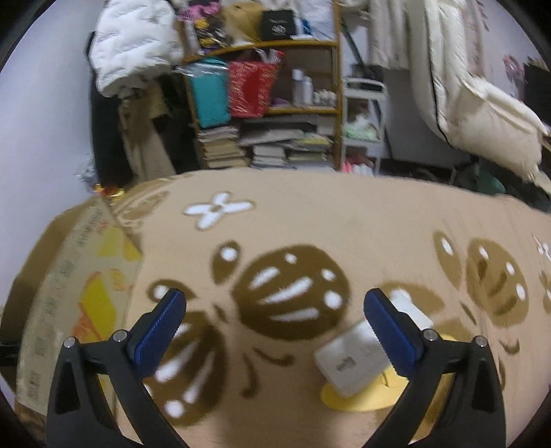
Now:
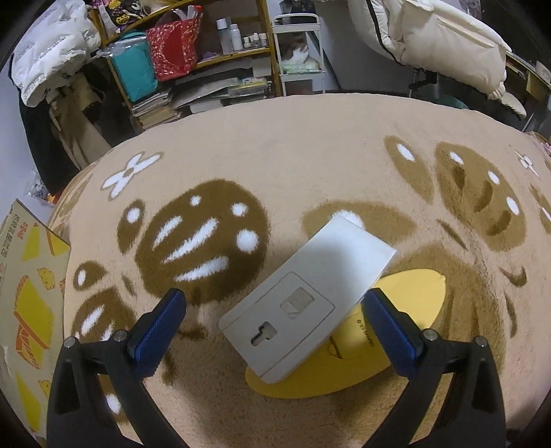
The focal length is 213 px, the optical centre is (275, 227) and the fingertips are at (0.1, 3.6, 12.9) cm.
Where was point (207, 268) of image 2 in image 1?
[300, 315]
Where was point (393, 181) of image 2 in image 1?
[435, 269]
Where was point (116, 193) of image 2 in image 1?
[205, 225]
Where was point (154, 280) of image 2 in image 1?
[250, 315]
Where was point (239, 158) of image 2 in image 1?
[327, 230]
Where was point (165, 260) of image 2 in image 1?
[263, 302]
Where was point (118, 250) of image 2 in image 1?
[210, 280]
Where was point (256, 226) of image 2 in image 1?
[340, 290]
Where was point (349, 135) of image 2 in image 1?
[409, 227]
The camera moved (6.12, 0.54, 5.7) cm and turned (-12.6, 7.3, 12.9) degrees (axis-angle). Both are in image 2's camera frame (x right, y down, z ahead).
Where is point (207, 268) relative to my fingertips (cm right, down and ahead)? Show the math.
Same point in image 1: (300, 315)
Lens distortion: too large to triangulate
Depth ≈ 14.6 cm
Right of the camera ≈ -4.9 cm
Down from the camera ≈ 2.9 cm
From the fingertips = (right, down, depth) − fingertips = (-4.9, 2.9, 14.6) − (0.1, 3.6, 12.9) = (-5.0, -0.7, 1.7) cm
Is that point where the fingertips would close? no
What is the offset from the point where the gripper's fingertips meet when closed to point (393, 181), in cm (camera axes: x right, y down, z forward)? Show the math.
Same point in image 1: (435, 269)
Lens distortion: too large to triangulate
Depth ≈ 16.8 cm
Right of the camera ≈ 10.7 cm
Down from the camera ≈ -4.2 cm
From the fingertips = (right, down, depth) − fingertips = (10.7, -4.2, 16.8) − (0.1, 3.6, 12.9) = (10.6, -7.8, 3.9) cm
Is that point where the fingertips would close? no
